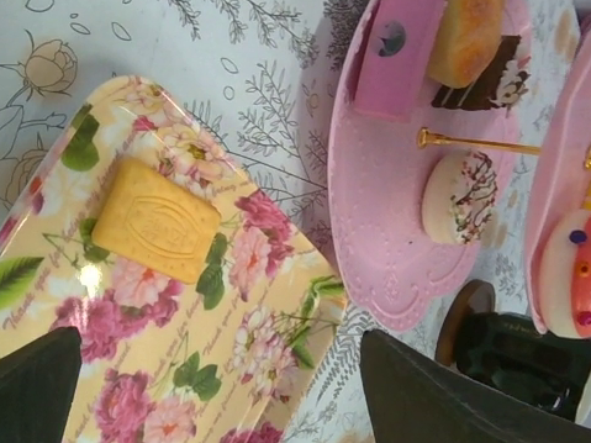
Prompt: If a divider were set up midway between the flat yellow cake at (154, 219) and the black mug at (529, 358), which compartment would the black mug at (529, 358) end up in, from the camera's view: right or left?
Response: Right

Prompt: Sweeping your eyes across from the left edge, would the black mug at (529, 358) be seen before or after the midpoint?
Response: After

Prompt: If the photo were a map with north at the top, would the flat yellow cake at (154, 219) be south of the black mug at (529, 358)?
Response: No

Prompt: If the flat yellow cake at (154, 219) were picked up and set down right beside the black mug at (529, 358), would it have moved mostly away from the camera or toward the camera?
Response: Away from the camera

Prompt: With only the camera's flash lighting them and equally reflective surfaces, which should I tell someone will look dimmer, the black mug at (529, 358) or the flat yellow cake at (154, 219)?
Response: The black mug

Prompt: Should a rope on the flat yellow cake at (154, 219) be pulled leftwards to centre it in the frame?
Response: No

